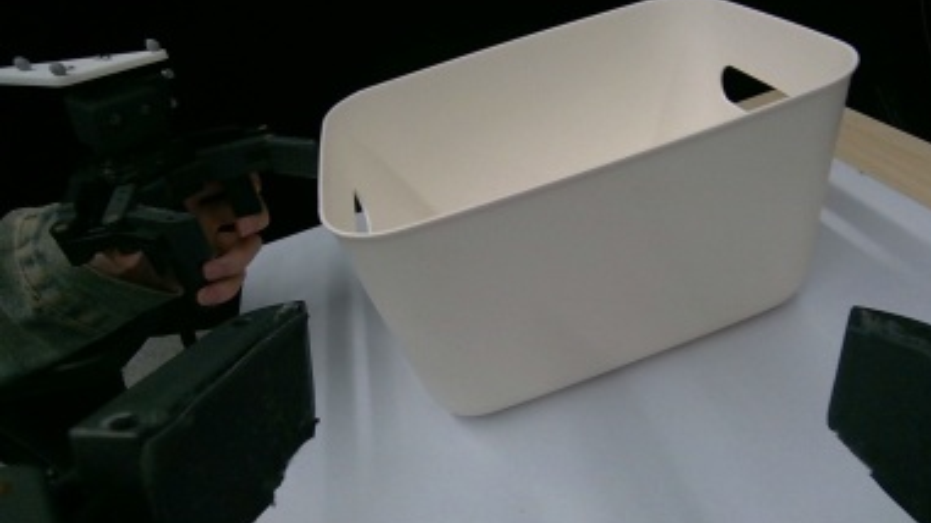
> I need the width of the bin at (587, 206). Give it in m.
0.229 meters
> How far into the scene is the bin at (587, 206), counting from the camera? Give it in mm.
226 millimeters
